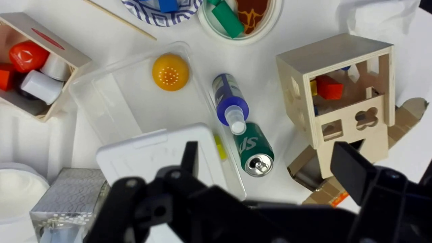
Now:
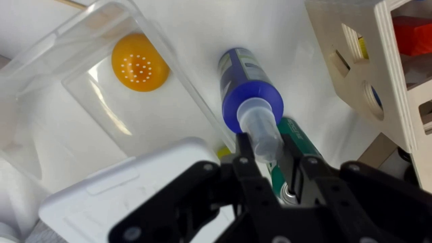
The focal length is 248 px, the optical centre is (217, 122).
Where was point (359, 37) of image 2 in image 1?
[298, 85]
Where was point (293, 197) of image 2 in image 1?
[253, 169]
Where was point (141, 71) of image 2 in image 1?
[171, 78]
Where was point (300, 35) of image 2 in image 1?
[270, 75]
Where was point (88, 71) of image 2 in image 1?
[133, 71]
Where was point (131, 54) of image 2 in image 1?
[168, 67]
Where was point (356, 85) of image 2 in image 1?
[295, 110]
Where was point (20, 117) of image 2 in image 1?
[75, 92]
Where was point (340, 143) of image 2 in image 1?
[285, 146]
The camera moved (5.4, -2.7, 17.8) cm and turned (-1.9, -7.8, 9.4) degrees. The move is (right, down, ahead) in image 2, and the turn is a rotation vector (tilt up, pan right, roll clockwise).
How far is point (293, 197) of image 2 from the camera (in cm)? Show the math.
Same point in image 1: (253, 169)
Lens distortion: small
With the camera's turn undone = (253, 169) rotated by (1.9, 7.8, -9.4) degrees = (295, 152)
Shift in y = 152 - 197 = -45 px
Pixels from centre = 152 - 122 = 30 px
Depth = (focal length * move down - pixels from centre * move ahead) / shift = (248 * (-2.7) - 30 * 17.8) / (-45) = (-669.6 - 534) / (-45) = -1203.6 / (-45) = 26.7 cm
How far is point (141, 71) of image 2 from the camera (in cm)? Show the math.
Same point in image 1: (171, 78)
Lens distortion: small
With the camera's turn undone = (171, 78) rotated by (1.9, 7.8, -9.4) degrees = (198, 76)
Shift in x = 198 - 141 = 57 px
Pixels from centre = 198 - 217 = -19 px
Depth = (focal length * move right - pixels from centre * move ahead) / shift = (248 * 5.4 - (-19) * 17.8) / 57 = (1339.2 - (-338.2)) / 57 = 1677.4 / 57 = 29.4 cm
